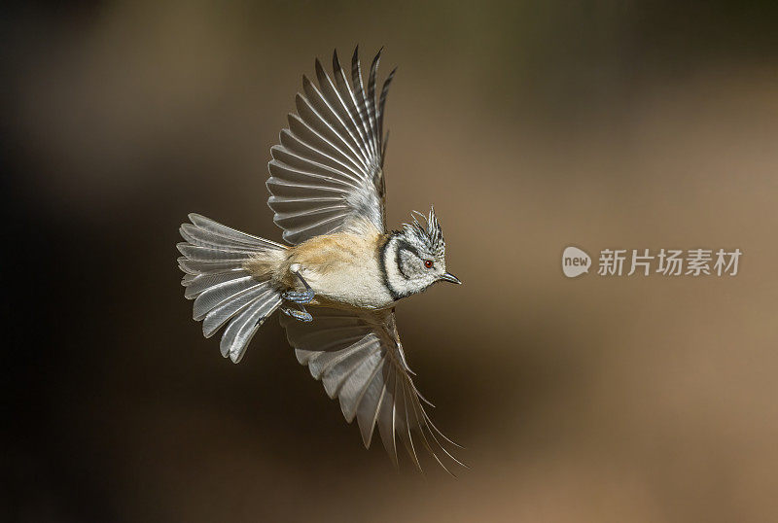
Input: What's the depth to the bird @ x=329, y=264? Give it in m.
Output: Approx. 0.414 metres.
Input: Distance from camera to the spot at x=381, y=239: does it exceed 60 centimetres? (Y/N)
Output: N.
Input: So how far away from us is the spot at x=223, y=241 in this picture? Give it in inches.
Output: Approx. 16.9 inches.
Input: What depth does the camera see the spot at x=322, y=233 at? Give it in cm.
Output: Approx. 42.7 centimetres.
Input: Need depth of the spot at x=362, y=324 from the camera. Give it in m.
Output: Approx. 0.460 metres.
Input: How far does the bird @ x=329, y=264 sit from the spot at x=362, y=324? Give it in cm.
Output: Approx. 5.4 centimetres.
